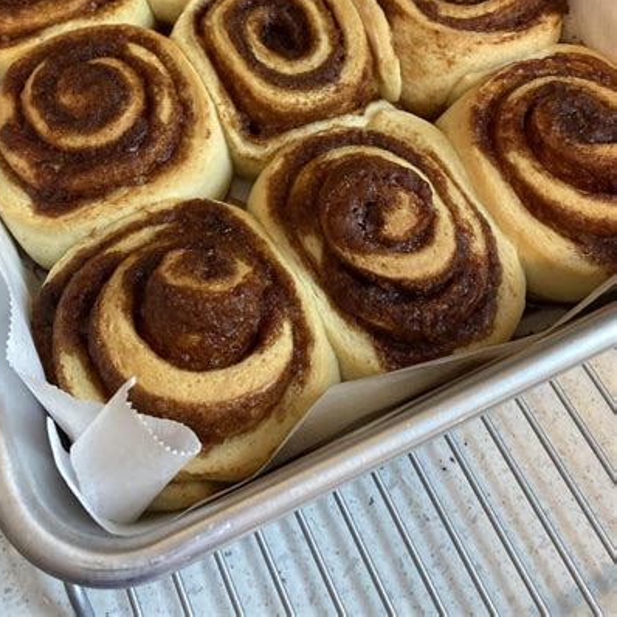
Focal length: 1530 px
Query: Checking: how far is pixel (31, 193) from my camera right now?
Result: Roughly 46.6 centimeters.
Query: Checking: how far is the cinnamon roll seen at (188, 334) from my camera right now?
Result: Roughly 41.6 centimeters.
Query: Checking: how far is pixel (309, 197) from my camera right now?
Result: Roughly 45.0 centimeters.
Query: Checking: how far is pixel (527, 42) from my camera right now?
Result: Roughly 49.6 centimeters.
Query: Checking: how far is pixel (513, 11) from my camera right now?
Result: Roughly 49.8 centimeters.
